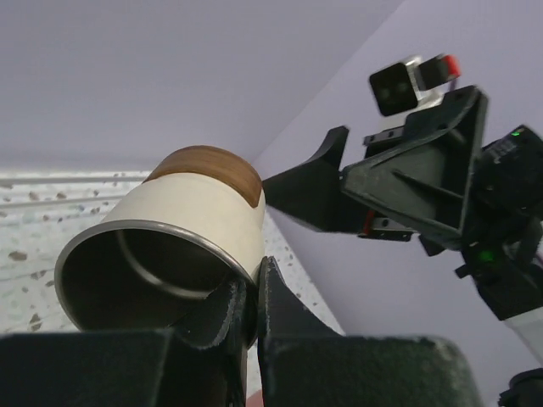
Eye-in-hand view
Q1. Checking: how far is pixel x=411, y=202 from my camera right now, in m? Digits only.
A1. 0.191

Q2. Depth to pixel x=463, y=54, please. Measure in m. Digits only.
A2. 0.712

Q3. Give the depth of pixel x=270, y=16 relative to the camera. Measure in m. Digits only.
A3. 0.591

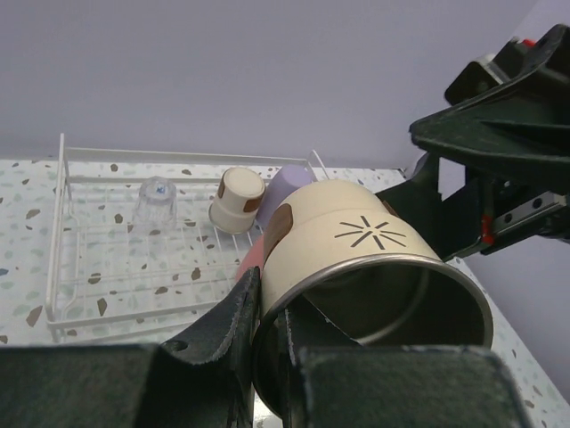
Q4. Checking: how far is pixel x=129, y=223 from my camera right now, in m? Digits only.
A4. 0.560

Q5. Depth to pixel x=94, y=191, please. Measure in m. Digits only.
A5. 0.577

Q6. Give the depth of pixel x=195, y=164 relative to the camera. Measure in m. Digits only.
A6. 0.704

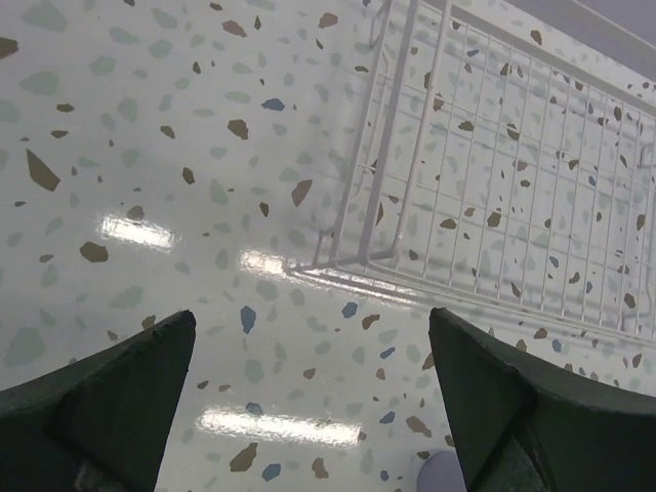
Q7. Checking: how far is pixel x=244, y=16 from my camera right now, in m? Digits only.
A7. 0.346

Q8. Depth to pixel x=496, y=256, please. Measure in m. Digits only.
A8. 0.414

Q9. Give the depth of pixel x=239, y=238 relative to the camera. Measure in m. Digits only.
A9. 0.328

